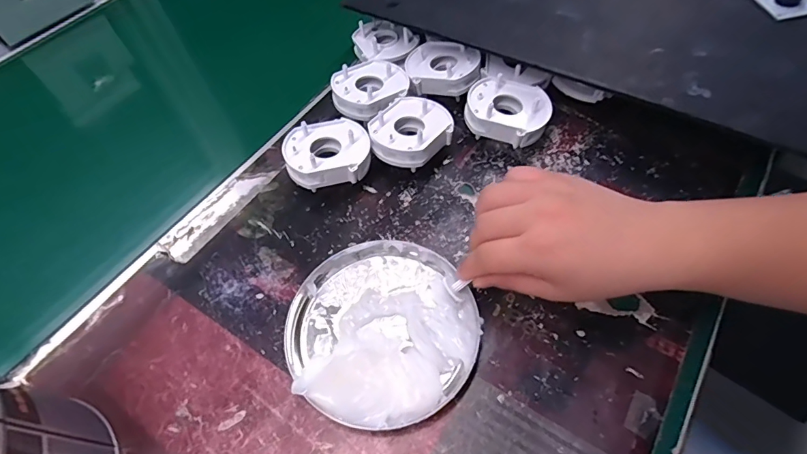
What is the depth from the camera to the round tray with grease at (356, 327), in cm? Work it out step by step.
Opposite edges: (284, 332), (482, 332)
Real size across the view ≈ 13.3 cm
Size in pixels = 482 - 284 = 198 px
Focal length ≈ 440 px
Distance = focal length * real size / size in pixels = 440 * 13.3 / 198 = 29.6 cm
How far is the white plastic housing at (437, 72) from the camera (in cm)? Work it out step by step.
Opposite edges: (403, 67), (480, 67)
Real size across the view ≈ 7.3 cm
Size in pixels = 480 - 403 = 77 px
Distance = focal length * real size / size in pixels = 440 * 7.3 / 77 = 41.7 cm
